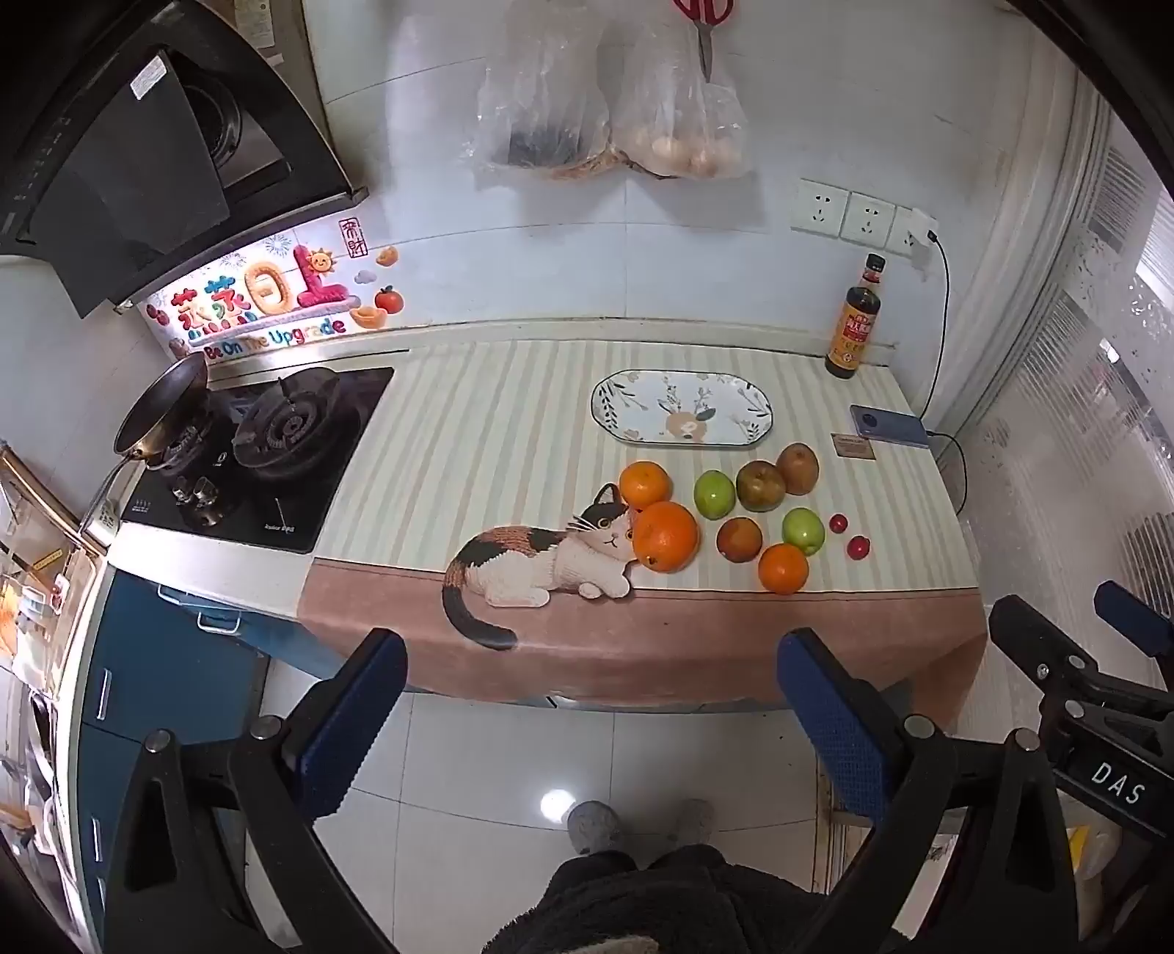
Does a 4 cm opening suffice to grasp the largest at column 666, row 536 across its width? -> nope
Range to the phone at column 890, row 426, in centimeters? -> Close to 64.7 cm.
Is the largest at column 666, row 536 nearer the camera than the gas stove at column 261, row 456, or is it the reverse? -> It's the largest.
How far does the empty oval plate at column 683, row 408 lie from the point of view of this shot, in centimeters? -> Depth: 67.6 cm.
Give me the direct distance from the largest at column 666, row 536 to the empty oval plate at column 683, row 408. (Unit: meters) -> Looks like 0.264 m.
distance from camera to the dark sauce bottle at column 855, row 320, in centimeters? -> Close to 62.2 cm.
